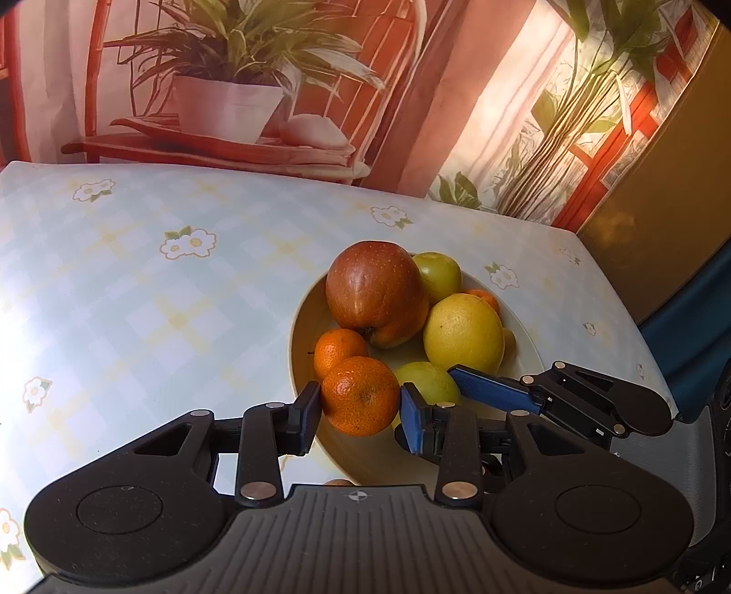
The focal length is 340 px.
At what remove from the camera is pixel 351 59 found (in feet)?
1.05

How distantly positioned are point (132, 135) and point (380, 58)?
33.6 centimetres

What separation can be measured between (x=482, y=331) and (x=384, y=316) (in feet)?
0.20

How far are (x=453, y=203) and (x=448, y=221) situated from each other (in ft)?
0.64

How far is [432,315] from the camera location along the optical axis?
0.22m

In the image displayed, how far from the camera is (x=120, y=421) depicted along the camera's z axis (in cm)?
15.3

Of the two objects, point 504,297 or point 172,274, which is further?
point 504,297

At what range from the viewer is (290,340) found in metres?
0.19

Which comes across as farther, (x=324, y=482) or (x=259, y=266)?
(x=259, y=266)

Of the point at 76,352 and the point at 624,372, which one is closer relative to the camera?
the point at 76,352

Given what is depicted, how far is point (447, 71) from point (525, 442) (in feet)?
1.44

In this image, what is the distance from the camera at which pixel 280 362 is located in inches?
8.29

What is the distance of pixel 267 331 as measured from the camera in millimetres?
221

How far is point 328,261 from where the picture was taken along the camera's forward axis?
0.28m

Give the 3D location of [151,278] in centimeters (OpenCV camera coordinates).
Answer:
(-14.9, -2.2, 21.3)

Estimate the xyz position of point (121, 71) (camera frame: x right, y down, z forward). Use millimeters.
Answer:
(-288, -289, 260)

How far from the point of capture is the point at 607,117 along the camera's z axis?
1.304 feet

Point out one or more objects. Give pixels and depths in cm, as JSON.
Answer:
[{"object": "cream plate", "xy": [304, 320], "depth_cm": 20.3}, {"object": "red apple", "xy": [375, 293], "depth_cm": 19.8}, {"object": "tangerine", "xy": [361, 395], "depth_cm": 13.8}, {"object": "yellow lemon", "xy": [464, 331], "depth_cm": 20.2}, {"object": "potted plant", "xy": [229, 105], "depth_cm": 34.0}]
